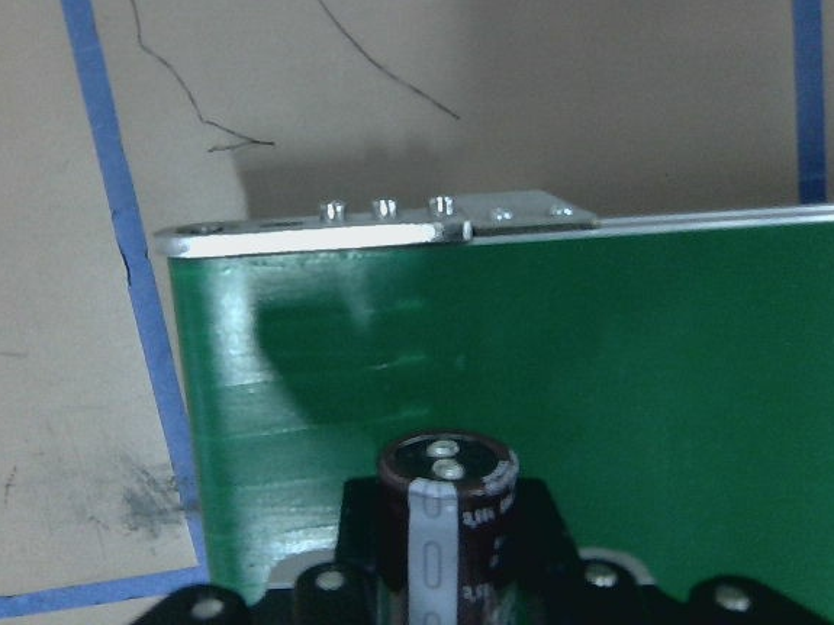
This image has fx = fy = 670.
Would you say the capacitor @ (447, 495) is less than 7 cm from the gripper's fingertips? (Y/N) Y.
